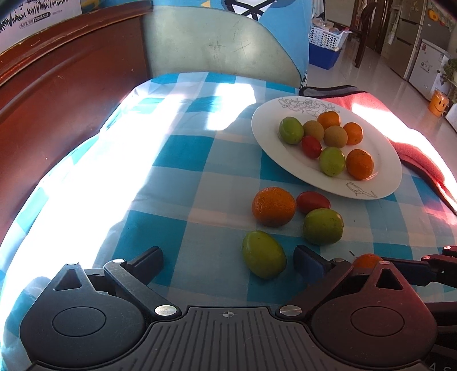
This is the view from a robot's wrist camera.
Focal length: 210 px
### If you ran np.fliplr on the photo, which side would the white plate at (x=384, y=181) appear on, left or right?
left

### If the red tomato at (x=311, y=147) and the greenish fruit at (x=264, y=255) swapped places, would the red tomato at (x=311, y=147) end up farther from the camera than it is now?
no

